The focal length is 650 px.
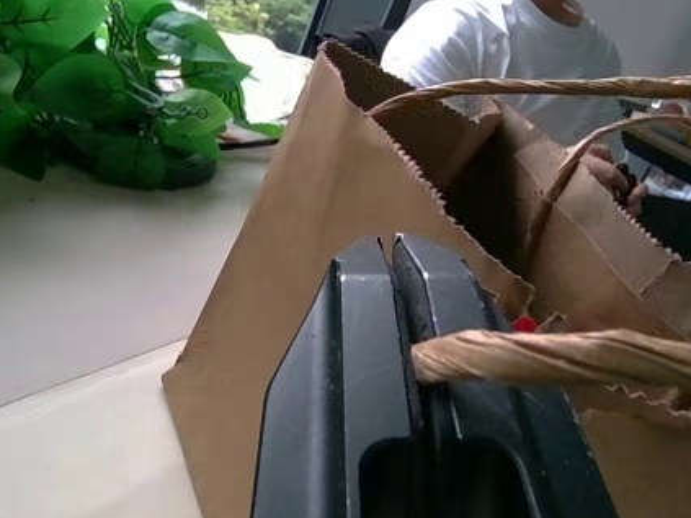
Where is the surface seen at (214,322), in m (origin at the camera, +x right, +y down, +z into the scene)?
(-0.048, 0.024, 0.241)

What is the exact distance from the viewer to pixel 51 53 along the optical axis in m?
0.38

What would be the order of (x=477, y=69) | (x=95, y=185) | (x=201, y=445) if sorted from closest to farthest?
(x=201, y=445) → (x=95, y=185) → (x=477, y=69)

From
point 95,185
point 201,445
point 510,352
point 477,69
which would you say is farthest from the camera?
point 477,69

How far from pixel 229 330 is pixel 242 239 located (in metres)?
0.03

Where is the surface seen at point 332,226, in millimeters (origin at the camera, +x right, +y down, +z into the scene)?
(-4, -9, 183)

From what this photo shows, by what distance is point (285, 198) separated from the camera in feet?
0.69

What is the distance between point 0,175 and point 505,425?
0.40 metres

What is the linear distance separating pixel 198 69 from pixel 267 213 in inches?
11.50

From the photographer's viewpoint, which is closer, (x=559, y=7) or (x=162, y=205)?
(x=162, y=205)

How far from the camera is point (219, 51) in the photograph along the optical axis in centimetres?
45.4

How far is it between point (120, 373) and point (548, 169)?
19.4cm

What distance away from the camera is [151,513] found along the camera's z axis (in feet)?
0.69

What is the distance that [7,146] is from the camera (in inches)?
15.11

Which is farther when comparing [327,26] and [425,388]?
[327,26]

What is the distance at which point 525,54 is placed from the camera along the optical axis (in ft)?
2.96

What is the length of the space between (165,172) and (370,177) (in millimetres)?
301

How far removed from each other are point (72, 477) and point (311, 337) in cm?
17.9

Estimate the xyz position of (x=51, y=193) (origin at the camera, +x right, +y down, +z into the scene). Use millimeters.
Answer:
(-179, -40, 390)

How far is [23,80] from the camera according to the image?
1.236 ft

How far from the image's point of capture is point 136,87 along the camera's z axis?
0.41 m

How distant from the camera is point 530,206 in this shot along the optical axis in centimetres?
26.4

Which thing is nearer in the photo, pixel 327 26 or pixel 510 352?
pixel 510 352
